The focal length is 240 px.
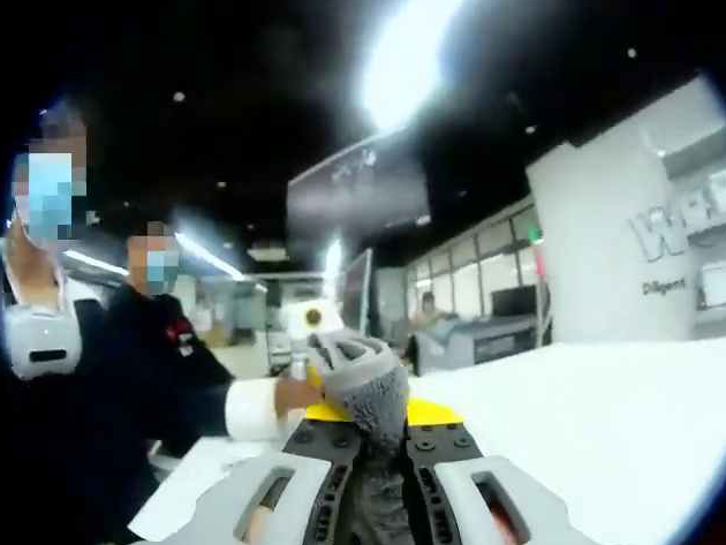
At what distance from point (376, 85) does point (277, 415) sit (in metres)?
1.933

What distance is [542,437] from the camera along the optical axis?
0.699 ft

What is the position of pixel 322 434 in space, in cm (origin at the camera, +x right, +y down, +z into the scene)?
(-1.4, 5.3, 6.6)

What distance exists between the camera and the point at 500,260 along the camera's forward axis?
374.6 cm

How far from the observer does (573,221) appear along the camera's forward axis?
1.820m

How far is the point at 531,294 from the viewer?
275.6cm

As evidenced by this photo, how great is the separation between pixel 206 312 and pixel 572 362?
17.684 ft

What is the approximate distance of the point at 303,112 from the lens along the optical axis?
1780mm

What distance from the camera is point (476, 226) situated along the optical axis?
428.6 cm

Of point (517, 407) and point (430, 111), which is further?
point (430, 111)

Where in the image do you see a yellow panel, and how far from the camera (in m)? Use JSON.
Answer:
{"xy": [429, 410], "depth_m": 0.084}

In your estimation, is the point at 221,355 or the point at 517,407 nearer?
the point at 517,407

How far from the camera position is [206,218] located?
3.207m

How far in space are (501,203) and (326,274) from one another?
3859 mm

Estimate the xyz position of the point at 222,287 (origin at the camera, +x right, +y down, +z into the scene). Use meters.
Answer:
(-2.931, 0.277, 4.510)

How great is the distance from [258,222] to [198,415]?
12.498 ft

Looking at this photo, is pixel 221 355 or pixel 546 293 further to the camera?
pixel 221 355

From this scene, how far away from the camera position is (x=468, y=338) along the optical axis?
6.617 feet
